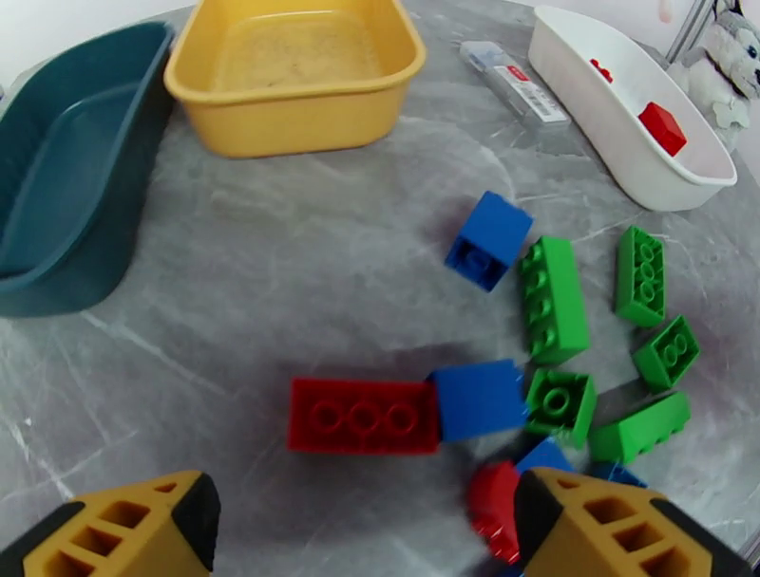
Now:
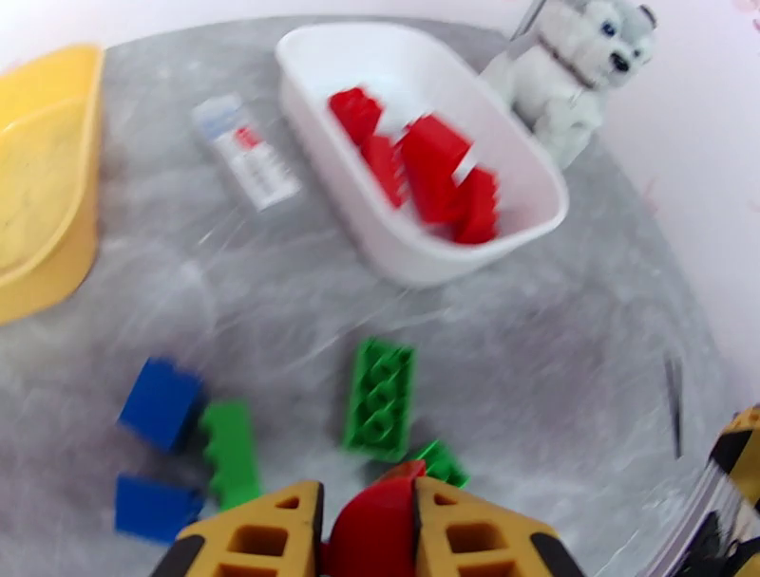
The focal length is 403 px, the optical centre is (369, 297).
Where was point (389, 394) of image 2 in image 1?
[650, 272]
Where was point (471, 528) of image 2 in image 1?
on the gripper
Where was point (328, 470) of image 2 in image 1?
[605, 330]
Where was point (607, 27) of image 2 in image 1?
[752, 49]
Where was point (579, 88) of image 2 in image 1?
[734, 95]
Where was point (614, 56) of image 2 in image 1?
[758, 72]
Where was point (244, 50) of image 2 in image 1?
[478, 16]
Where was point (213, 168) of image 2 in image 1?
[489, 88]
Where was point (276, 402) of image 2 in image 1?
hidden
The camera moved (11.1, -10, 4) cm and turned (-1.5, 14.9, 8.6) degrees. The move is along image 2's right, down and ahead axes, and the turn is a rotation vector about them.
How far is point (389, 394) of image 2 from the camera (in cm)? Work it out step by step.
Match in image 1: (650, 272)
Lens distortion: too large to triangulate
Depth ≈ 21.4 cm
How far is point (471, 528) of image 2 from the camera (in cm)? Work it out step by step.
Match in image 1: it moves with the camera, so can't triangulate
Depth ≈ 6.7 cm
